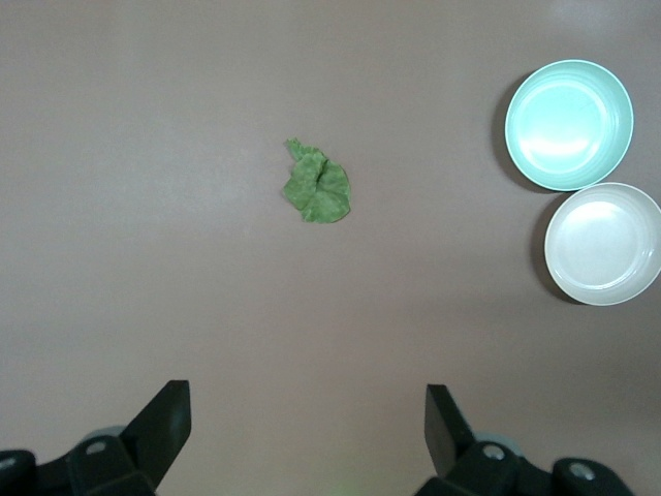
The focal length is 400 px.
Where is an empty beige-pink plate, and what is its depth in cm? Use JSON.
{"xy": [602, 242], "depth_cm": 64.9}
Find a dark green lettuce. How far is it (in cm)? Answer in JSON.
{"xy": [319, 183], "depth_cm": 64.2}
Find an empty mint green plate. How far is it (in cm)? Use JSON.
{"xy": [569, 124], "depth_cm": 63.5}
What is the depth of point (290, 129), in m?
0.644
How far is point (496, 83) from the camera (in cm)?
63.4
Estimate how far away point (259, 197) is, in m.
0.656
